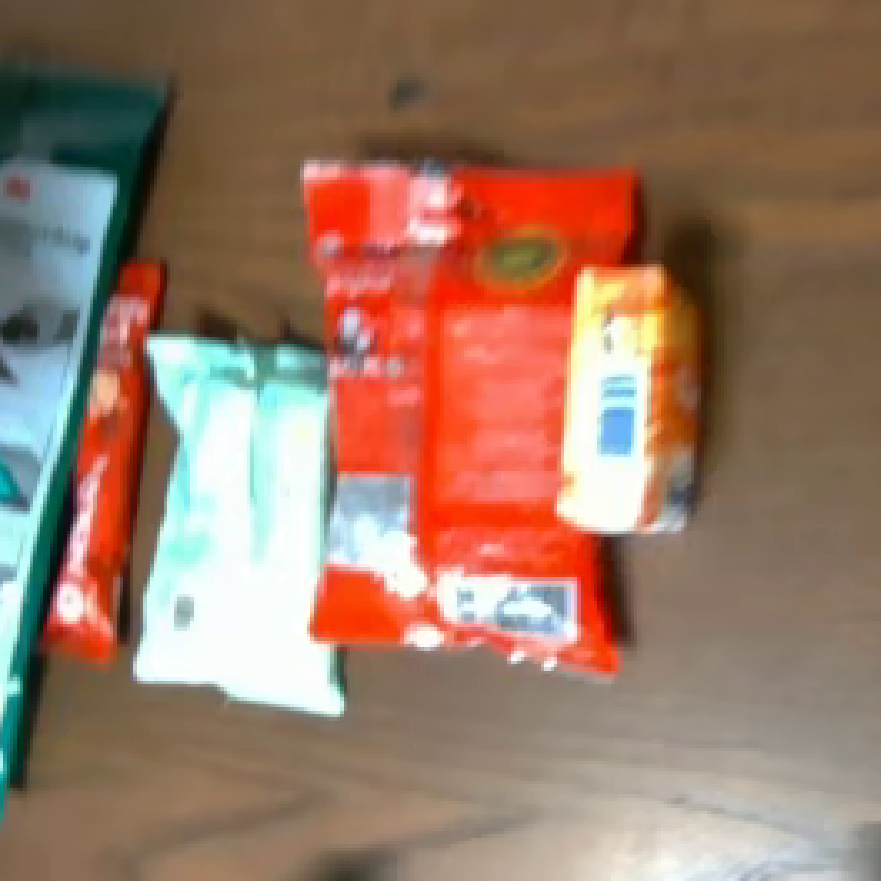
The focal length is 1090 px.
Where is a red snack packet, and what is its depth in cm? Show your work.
Pixel: (458, 248)
Endpoints: (456, 644), (471, 167)
Size in the image = √((471 - 456)² + (644 - 167)²) = 477 px
Physical size ≈ 15.7 cm
Distance from the camera = focal length · physical size / size in the image = 1090 · 15.7 / 477 = 35.9 cm
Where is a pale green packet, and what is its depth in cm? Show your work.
Pixel: (245, 392)
Endpoints: (237, 698), (252, 348)
Size in the image = √((252 - 237)² + (698 - 348)²) = 350 px
Physical size ≈ 12.6 cm
Distance from the camera = focal length · physical size / size in the image = 1090 · 12.6 / 350 = 39.2 cm
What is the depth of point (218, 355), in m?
0.390
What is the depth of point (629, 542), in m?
0.357
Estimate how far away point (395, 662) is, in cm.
38.5
